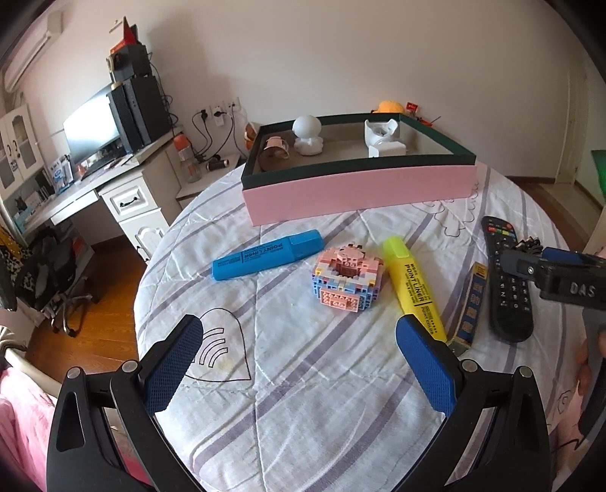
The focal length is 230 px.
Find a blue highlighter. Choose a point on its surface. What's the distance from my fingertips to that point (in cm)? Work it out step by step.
Where the fingertips would meet: at (296, 309), depth ≈ 13.1 cm
Blue highlighter: at (265, 256), depth ≈ 19.9 cm
Forward = object depth - fingertip depth = 19.9 - 13.1 = 6.8 cm
Right of the fingertips ≈ -2.7 cm
Down from the fingertips ≈ -2.9 cm
Distance = sqrt(forward^2 + right^2 + down^2) = sqrt(6.8^2 + (-2.7)^2 + (-2.9)^2) = 7.9 cm
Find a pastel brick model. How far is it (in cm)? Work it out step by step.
Pixel: (347, 278)
Edge pixels: (313, 267), (380, 284)
Apparent size = sqrt((380 - 313)^2 + (284 - 267)^2) = 69 px
True size ≈ 4.9 cm
Distance = focal length * true size / apparent size = 230 * 4.9 / 69 = 16.3 cm
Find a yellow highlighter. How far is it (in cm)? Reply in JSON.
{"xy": [411, 284], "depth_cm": 15.5}
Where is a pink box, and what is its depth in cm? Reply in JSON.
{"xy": [356, 189], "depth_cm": 23.2}
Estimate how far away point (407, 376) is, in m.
0.116
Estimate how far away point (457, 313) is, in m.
0.140
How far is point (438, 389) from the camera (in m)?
0.061
